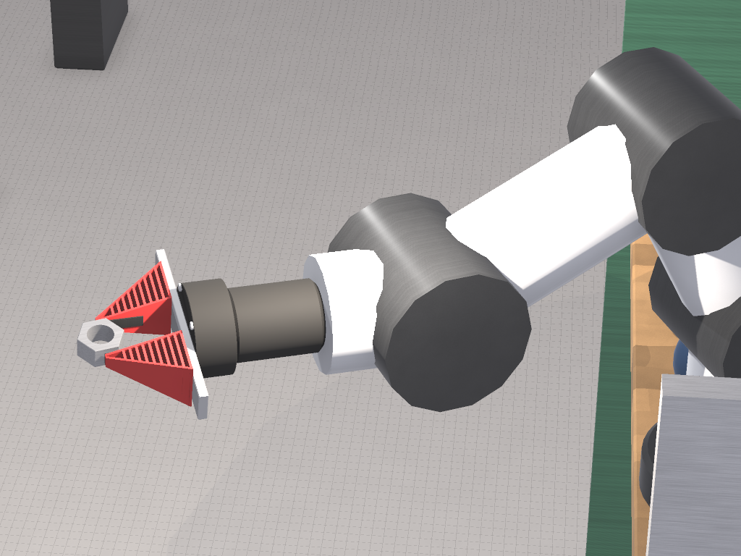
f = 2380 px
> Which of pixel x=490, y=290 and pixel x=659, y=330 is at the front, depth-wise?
pixel x=490, y=290
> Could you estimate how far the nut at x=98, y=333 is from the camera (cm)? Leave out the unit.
145
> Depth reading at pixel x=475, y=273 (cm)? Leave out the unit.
144
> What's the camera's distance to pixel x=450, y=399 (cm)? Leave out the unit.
148
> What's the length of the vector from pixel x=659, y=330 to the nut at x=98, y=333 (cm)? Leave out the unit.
60
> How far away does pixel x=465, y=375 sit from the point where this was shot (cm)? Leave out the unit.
147
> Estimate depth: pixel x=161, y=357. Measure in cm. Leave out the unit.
144
